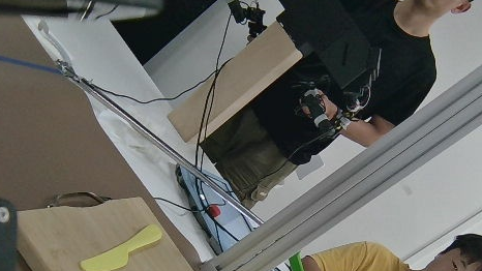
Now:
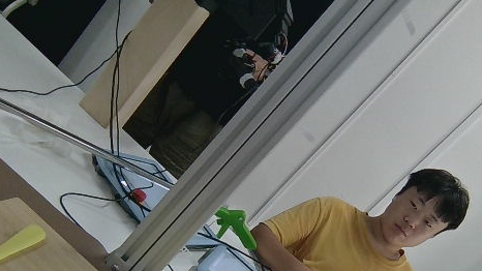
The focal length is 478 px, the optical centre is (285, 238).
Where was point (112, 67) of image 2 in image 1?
[206, 88]
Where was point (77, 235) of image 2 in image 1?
[179, 239]
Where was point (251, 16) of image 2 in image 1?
[344, 66]
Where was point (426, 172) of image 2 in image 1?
[472, 236]
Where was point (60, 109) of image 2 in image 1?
[153, 118]
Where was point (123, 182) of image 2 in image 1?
[202, 196]
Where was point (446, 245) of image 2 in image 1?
out of view
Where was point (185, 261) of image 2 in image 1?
out of view
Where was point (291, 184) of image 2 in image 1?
hidden
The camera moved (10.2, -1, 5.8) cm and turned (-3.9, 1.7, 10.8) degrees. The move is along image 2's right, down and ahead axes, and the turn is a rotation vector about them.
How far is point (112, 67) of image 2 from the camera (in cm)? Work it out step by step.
In image 1: (206, 88)
Lens distortion: small
With the camera's turn undone = (206, 88) rotated by (3.9, -1.7, -10.8) degrees = (159, 70)
Parallax in x = 159 - 112 = 47 px
Pixels from centre = 159 - 285 = -126 px
Depth = (focal length · move right - pixels from centre · move ahead) / parallax = (478 · 10.2 - (-126) · 5.8) / 47 = (4875.6 - (-730.8)) / 47 = 5606.4 / 47 = 119.3 cm
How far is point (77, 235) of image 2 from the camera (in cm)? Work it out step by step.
In image 1: (179, 239)
Lens distortion: small
With the camera's turn undone = (179, 239) rotated by (3.9, -1.7, -10.8) degrees = (163, 228)
Parallax in x = 163 - 77 = 86 px
Pixels from centre = 163 - 285 = -122 px
Depth = (focal length · move right - pixels from centre · move ahead) / parallax = (478 · 10.2 - (-122) · 5.8) / 86 = (4875.6 - (-707.6)) / 86 = 5583.2 / 86 = 64.9 cm
